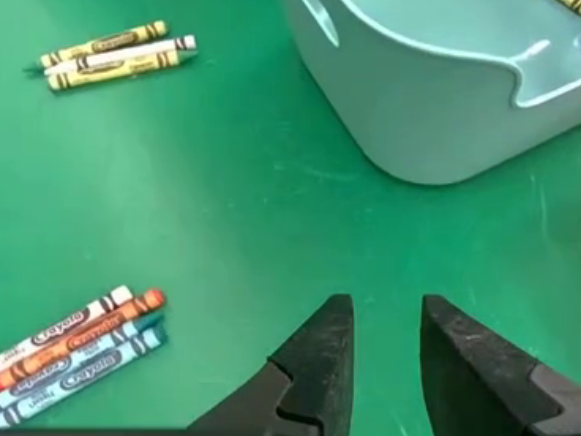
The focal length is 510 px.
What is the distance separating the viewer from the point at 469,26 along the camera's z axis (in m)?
0.320

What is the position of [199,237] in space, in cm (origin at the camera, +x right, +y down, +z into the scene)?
(-4.7, 1.0, 27.7)

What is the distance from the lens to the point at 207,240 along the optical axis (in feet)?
0.904

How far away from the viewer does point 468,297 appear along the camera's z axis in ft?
0.804

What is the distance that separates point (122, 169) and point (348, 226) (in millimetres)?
132

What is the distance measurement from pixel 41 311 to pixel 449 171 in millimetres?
214

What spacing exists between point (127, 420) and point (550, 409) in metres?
0.219

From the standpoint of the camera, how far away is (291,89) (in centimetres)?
31.6

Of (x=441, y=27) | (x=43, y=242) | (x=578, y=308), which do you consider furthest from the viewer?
(x=441, y=27)

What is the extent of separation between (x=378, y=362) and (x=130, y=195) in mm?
161

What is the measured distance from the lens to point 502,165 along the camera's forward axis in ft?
0.906

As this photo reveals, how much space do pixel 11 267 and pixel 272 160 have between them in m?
0.146

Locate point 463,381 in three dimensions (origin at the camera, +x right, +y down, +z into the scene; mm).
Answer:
(26, 25, 75)

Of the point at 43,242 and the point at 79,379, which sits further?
the point at 43,242

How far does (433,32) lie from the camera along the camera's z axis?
0.320 m

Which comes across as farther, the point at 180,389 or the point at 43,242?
the point at 43,242

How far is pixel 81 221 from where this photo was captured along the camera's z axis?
289 millimetres

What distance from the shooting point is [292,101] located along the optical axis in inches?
12.28

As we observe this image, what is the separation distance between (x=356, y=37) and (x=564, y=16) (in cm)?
20.8

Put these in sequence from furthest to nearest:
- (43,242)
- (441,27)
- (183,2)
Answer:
(183,2)
(441,27)
(43,242)

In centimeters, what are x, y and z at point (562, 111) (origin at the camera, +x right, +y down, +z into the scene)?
(12.7, -5.0, 22.8)

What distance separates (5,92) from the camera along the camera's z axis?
0.338m
